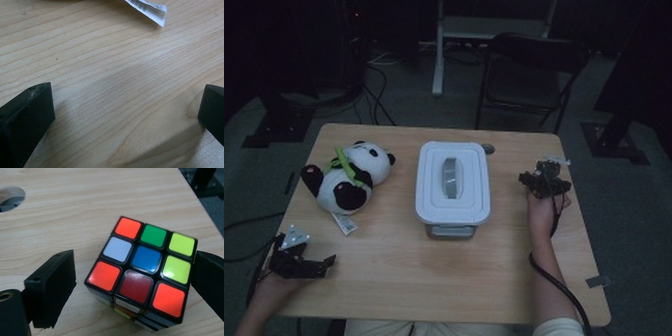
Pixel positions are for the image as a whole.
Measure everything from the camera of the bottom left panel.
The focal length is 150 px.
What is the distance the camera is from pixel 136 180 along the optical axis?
0.217 meters

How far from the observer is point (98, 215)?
7.36 inches

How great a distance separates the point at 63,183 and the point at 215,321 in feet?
0.790

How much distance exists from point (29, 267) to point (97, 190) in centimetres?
13.1

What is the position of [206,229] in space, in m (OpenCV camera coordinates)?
(0.109, -0.026, 0.171)

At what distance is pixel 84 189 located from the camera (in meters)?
0.212

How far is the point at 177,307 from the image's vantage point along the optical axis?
2.75 inches

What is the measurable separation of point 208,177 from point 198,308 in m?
1.224

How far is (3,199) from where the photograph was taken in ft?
0.720

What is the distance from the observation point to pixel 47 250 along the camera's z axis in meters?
0.164

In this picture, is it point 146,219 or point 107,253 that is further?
point 146,219

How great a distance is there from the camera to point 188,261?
8.2 centimetres

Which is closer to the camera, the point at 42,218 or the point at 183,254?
the point at 183,254

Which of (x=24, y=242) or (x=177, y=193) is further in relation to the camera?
(x=177, y=193)

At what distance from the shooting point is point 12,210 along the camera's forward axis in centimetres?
19.6

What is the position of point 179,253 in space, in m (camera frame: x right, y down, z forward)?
(0.038, 0.001, 0.085)

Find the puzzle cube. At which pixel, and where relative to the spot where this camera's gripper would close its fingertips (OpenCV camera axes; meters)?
(143, 269), offset (0.003, 0.003, -0.031)

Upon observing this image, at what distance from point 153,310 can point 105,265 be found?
0.114 feet
